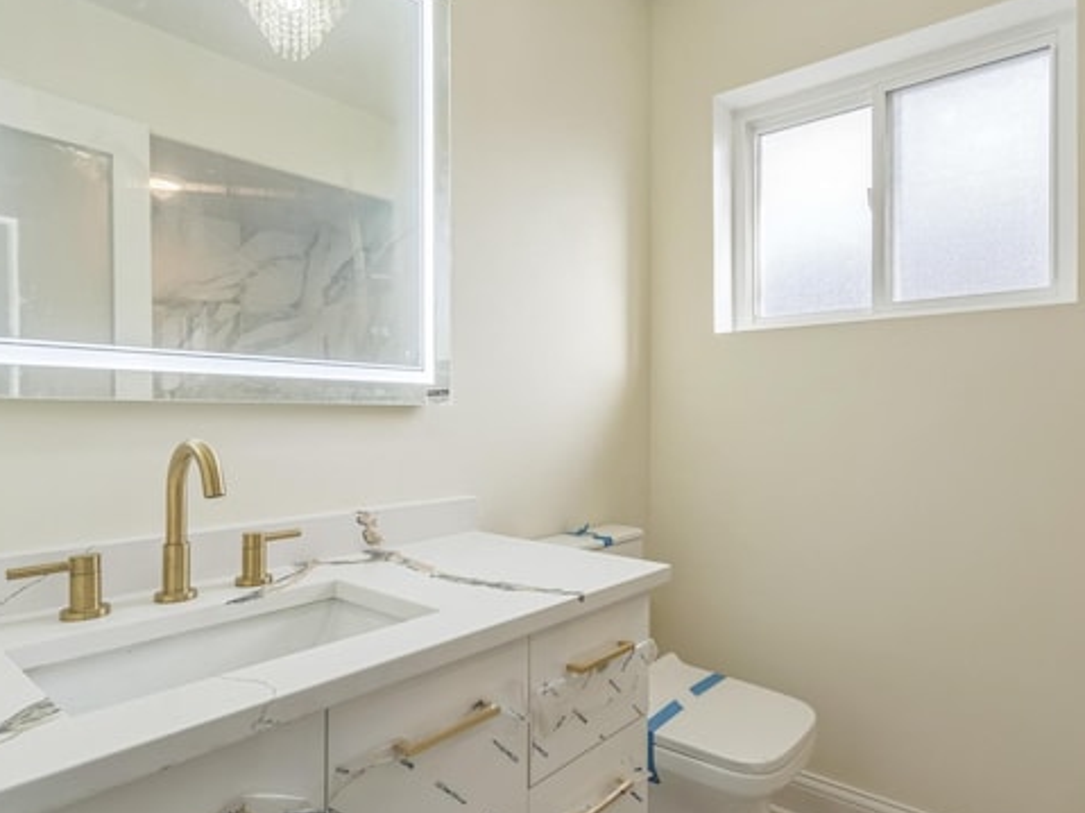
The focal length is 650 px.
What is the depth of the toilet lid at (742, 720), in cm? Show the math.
Edge pixels: (648, 691), (807, 749)
Physical size ≈ 38.6 cm
Apparent size = sqrt((807 - 648)^2 + (749 - 691)^2) = 169 px
Depth = focal length * physical size / apparent size = 650 * 38.6 / 169 = 148.5 cm
